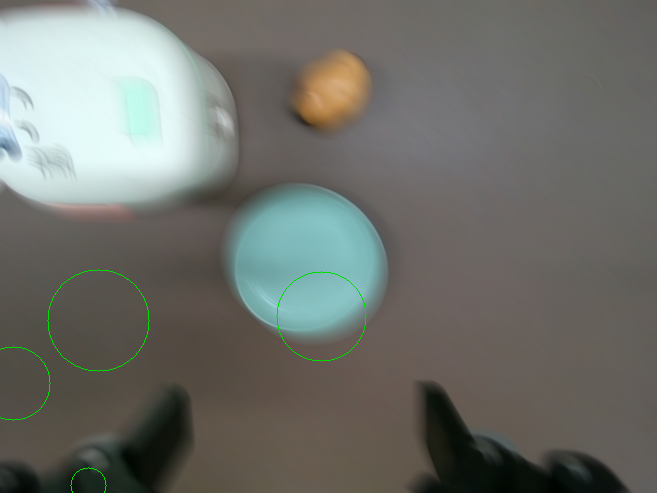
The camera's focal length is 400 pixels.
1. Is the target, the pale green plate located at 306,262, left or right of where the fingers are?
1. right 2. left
2. left
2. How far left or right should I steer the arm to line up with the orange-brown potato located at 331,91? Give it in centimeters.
right: 0.6 centimetres
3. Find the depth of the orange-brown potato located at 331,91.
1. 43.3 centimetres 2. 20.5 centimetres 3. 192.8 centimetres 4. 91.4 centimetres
1. 43.3 centimetres
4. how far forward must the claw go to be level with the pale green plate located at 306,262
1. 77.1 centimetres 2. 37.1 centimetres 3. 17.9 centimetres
2. 37.1 centimetres
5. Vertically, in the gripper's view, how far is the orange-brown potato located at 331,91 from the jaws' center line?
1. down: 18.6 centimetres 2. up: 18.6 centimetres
2. up: 18.6 centimetres
